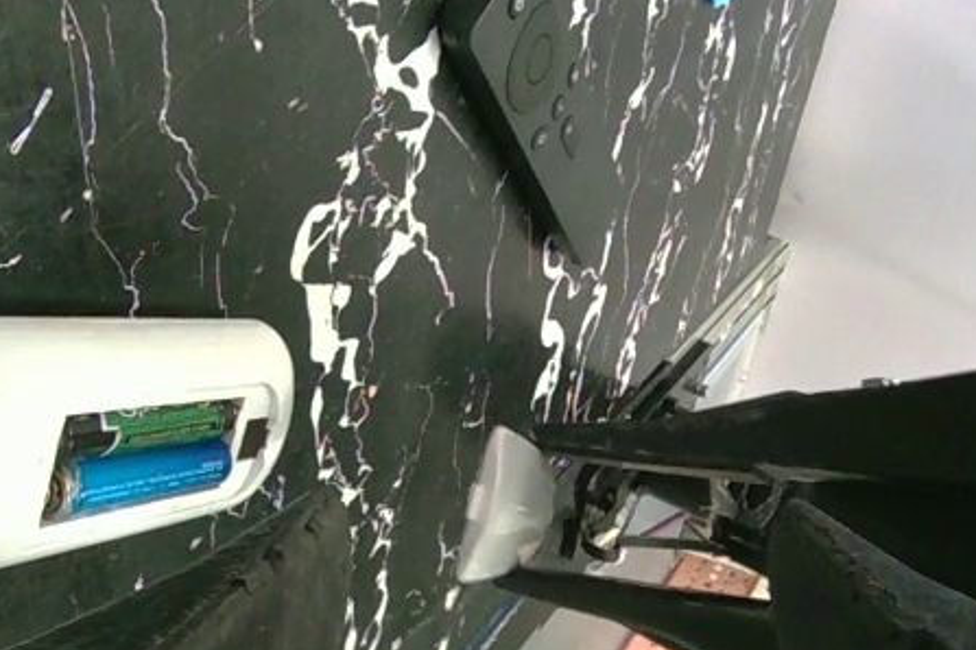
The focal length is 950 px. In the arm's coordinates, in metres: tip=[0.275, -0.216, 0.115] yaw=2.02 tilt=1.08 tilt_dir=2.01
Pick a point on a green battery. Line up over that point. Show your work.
Green battery: pixel (197, 422)
Going straight down, the gripper lands at: (94, 288)
Error right in the image ~ -0.004 m
Error up in the image ~ -0.025 m
Image right, in the arm's axes = (cos(yaw), sin(yaw)) = (cos(2.02), sin(2.02)) = (-0.434, 0.901)
Image up, in the arm's axes = (-sin(yaw), cos(yaw)) = (-0.901, -0.434)
Move = error right * image right + error up * image up = -0.004 * (-0.434, 0.901) + (-0.025) * (-0.901, -0.434) = (0.024, 0.007) m
Goal = tip + move = (0.275, -0.216) + (0.024, 0.007) = (0.299, -0.209) m
Distance to move = sqrt(0.024**2 + 0.007**2) = 0.025 m
Lined up before moving (within 0.02 m)? 0.025 >= 0.02, so no
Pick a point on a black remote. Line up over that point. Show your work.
Black remote: pixel (507, 40)
Going straight down, the gripper lands at: (94, 288)
Error right in the image ~ 0.127 m
Error up in the image ~ -0.010 m, after correcting for the viewing angle (in raw pixels, the point is above the landing spot)
Image right, in the arm's axes = (cos(yaw), sin(yaw)) = (cos(2.02), sin(2.02)) = (-0.434, 0.901)
Image up, in the arm's axes = (-sin(yaw), cos(yaw)) = (-0.901, -0.434)
Move = error right * image right + error up * image up = 0.127 * (-0.434, 0.901) + (-0.010) * (-0.901, -0.434) = (-0.046, 0.119) m
Goal = tip + move = (0.275, -0.216) + (-0.046, 0.119) = (0.229, -0.097) m
Distance to move = sqrt((-0.046)**2 + 0.119**2) = 0.128 m
Lined up before moving (within 0.02 m)? 0.128 >= 0.02, so no
